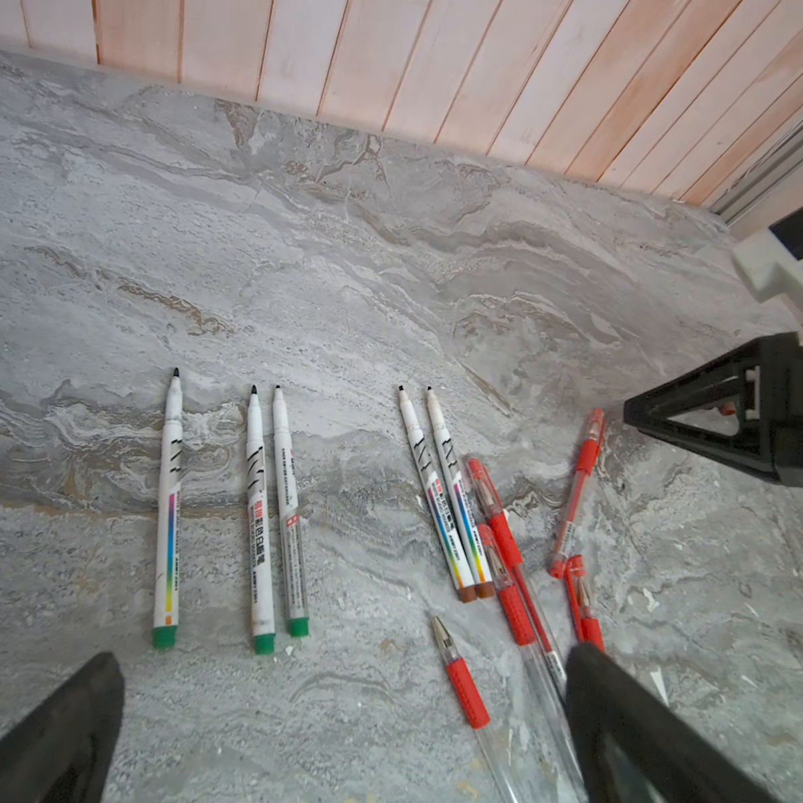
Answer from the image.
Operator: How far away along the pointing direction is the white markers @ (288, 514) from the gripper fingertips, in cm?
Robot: 12.3 centimetres
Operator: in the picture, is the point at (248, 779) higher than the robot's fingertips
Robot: no
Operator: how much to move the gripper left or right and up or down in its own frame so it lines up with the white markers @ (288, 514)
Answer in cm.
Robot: 2.9 centimetres to the left / 6.2 centimetres down
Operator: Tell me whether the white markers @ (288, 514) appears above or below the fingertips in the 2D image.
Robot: above
